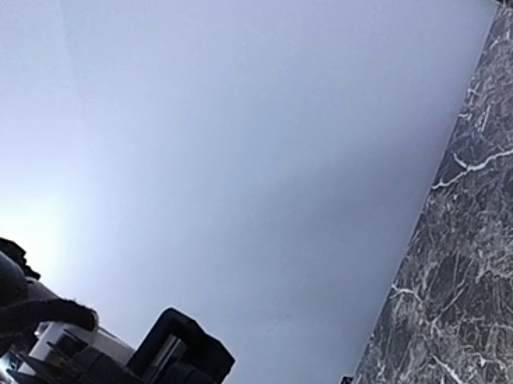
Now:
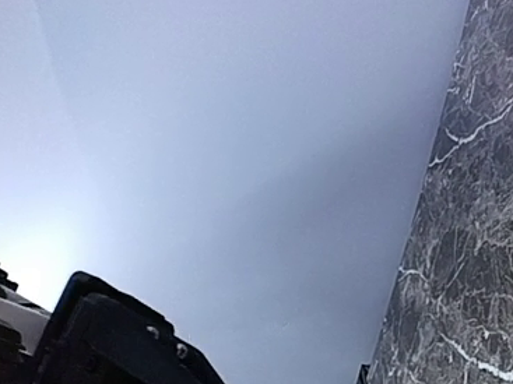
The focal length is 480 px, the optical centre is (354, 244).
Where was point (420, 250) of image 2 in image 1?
[416, 270]
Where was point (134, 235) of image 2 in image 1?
[131, 224]
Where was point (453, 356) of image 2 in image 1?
[445, 380]
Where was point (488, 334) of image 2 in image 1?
[484, 362]
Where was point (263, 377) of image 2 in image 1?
[244, 379]
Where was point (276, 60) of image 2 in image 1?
[292, 66]
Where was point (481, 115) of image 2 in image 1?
[493, 145]
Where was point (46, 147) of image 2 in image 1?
[51, 125]
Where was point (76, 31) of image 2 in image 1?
[94, 11]
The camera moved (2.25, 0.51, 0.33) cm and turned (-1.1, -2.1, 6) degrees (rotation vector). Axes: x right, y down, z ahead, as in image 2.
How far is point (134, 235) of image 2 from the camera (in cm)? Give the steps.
Same point in image 1: (131, 224)
Lens distortion: too large to triangulate
Estimated depth ~ 74.0 cm
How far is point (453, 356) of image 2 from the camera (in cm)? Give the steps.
Same point in image 1: (445, 380)
Lens distortion: too large to triangulate
Estimated depth ~ 42.3 cm
